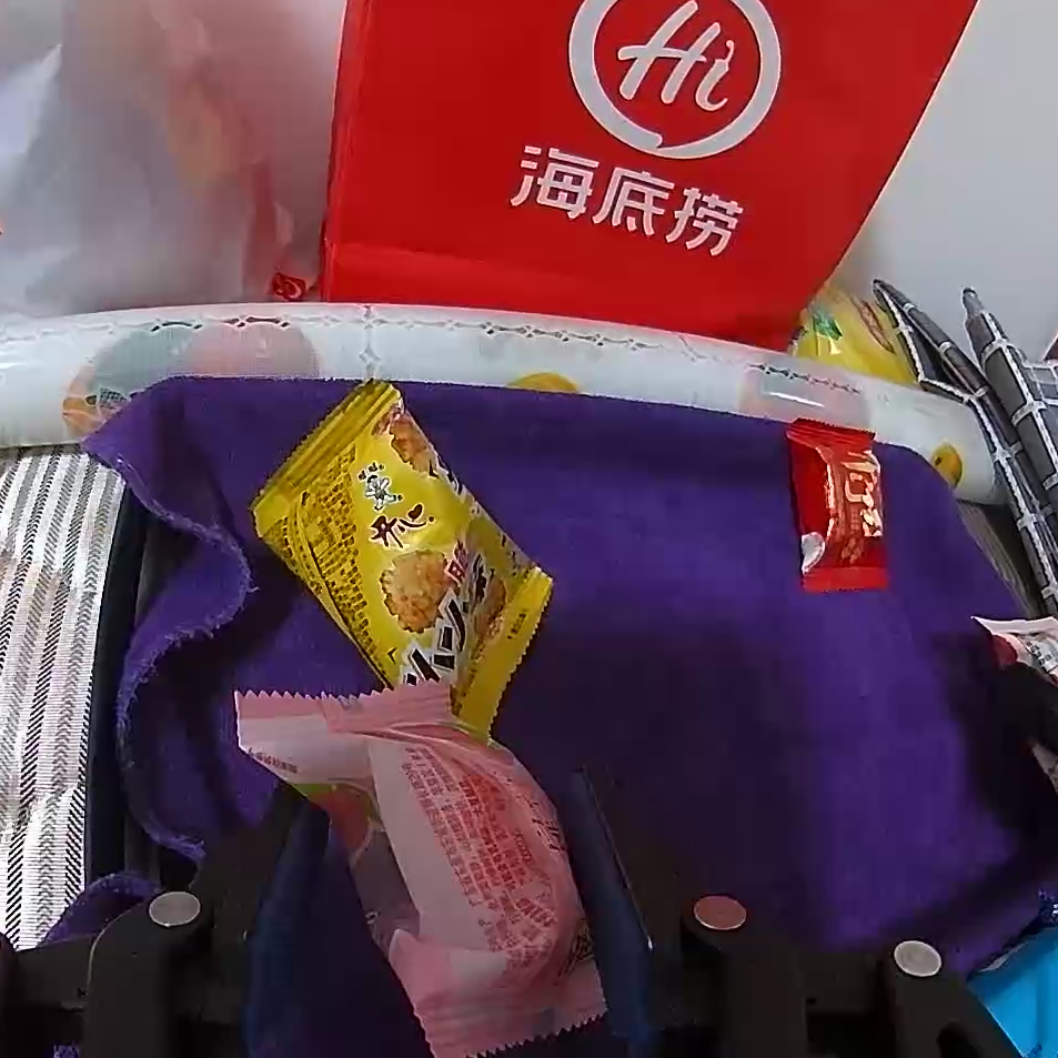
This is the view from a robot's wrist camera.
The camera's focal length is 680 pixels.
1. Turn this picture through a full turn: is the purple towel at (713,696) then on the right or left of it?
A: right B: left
A
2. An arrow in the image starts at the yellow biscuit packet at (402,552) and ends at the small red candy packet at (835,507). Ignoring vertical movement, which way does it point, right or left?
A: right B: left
A
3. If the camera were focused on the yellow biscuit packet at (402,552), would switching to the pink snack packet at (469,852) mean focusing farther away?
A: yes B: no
B
